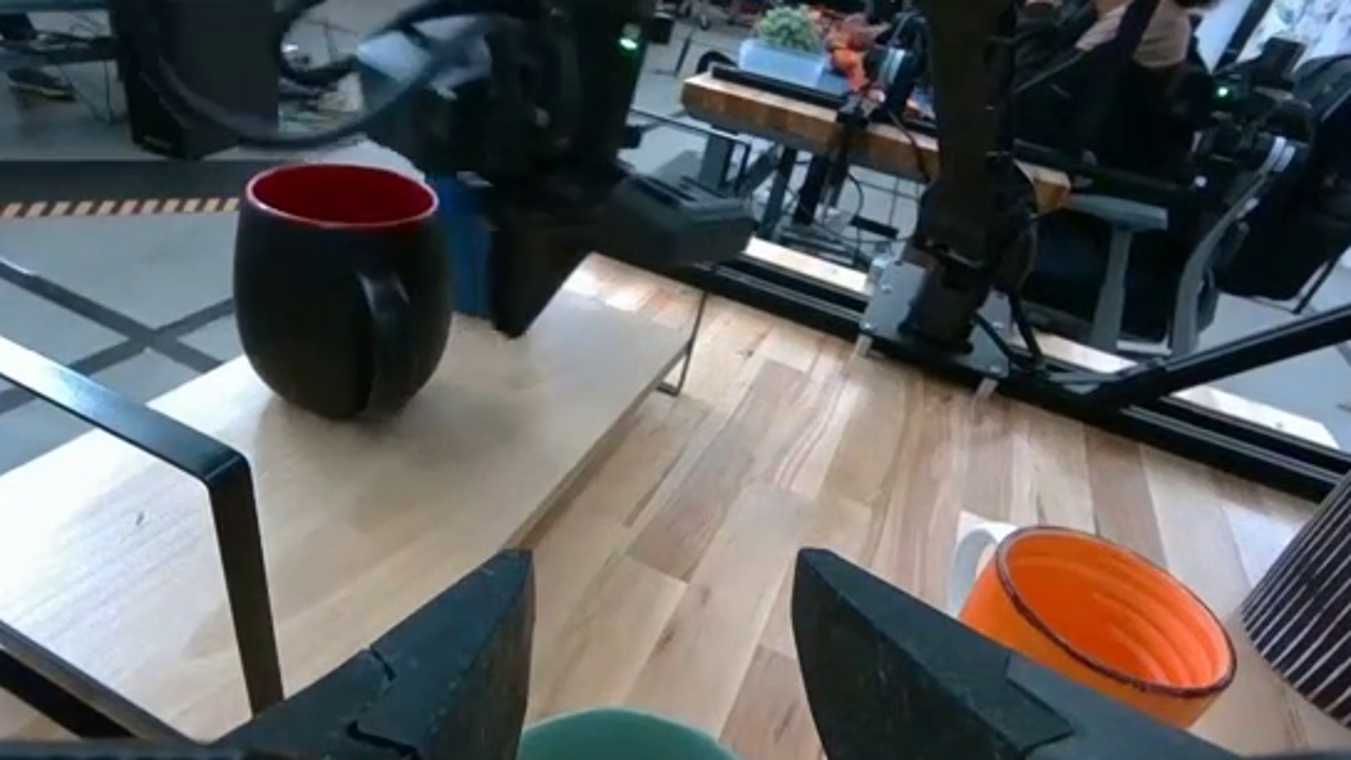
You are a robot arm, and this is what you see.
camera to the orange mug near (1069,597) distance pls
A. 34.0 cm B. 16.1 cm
A.
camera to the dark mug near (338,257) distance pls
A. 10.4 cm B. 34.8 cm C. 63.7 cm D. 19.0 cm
B.
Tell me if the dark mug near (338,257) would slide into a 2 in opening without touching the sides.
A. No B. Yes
A.
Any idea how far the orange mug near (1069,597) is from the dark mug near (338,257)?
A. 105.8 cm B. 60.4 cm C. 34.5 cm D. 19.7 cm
C.
